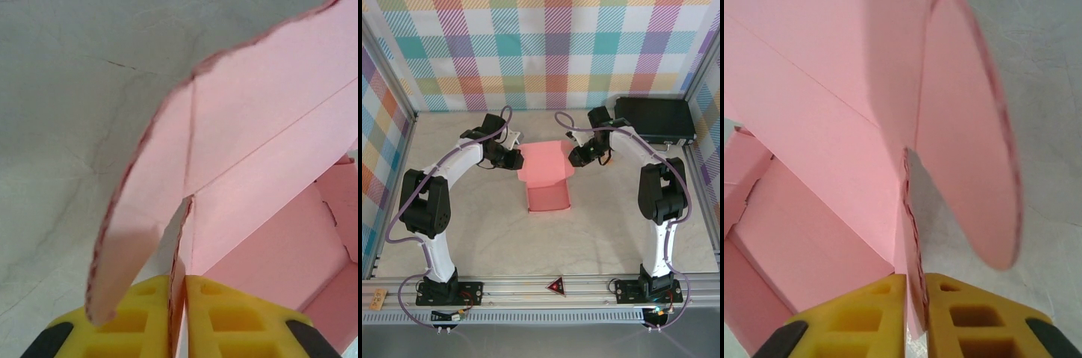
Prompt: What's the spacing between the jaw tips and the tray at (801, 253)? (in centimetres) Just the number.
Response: 16.1

